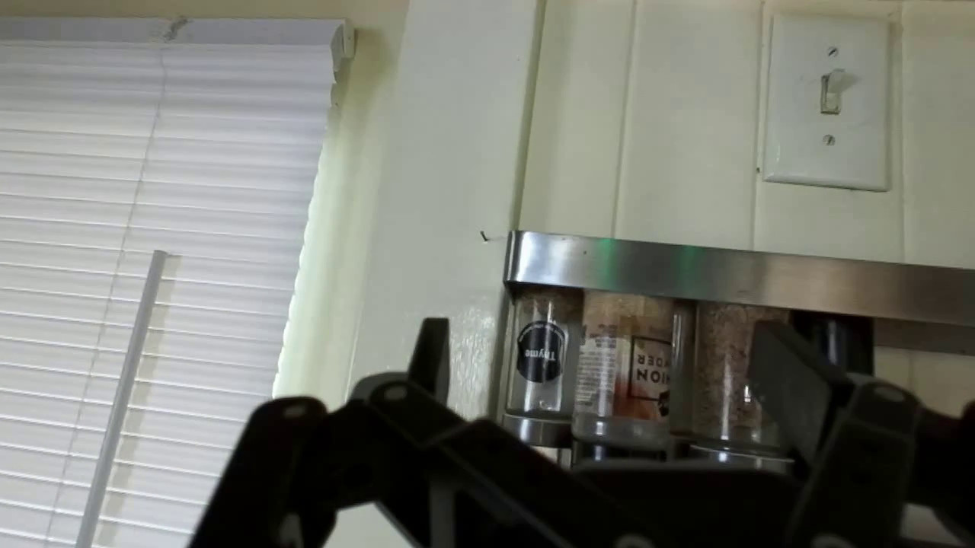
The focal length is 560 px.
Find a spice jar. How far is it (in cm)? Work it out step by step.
Pixel: (733, 421)
Edge pixels: (734, 445), (744, 305)
Size in the image = sqrt((744 - 734)^2 + (445 - 305)^2) = 140 px
Physical size: about 6.2 cm
Distance from the camera = focal length * physical size / size in the image = 560 * 6.2 / 140 = 24.8 cm
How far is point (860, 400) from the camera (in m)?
0.112
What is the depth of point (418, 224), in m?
0.341
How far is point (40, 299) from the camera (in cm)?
47.6
